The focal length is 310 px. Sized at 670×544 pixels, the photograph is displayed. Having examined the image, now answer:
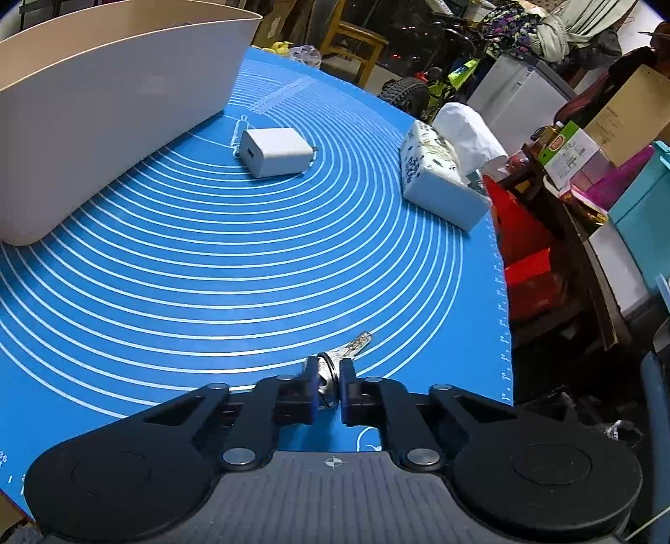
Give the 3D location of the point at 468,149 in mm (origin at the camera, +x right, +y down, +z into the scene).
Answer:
(138, -147, 274)

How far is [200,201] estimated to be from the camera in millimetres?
208

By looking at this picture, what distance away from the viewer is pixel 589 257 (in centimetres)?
53.5

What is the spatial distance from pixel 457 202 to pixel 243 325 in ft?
0.81

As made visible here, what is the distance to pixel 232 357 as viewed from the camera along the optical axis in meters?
0.16

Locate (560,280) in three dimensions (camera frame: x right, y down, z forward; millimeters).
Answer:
(633, -36, 702)

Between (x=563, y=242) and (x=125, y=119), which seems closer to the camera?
(x=125, y=119)

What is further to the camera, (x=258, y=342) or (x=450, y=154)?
(x=450, y=154)

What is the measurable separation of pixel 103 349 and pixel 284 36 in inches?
76.64

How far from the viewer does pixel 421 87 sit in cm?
62.3

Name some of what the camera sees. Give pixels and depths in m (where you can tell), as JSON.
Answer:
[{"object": "white charger", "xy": [274, 152], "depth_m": 0.231}, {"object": "key", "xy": [356, 344]}, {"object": "blue mat", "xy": [251, 272], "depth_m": 0.193}]

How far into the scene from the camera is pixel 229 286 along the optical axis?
181mm

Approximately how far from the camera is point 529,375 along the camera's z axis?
66.4 cm

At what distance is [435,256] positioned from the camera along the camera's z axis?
278 mm

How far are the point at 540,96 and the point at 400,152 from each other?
1.18 meters

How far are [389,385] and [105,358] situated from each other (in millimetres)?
140

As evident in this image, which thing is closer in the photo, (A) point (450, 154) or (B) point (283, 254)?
(B) point (283, 254)

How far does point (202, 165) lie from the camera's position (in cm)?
22.9
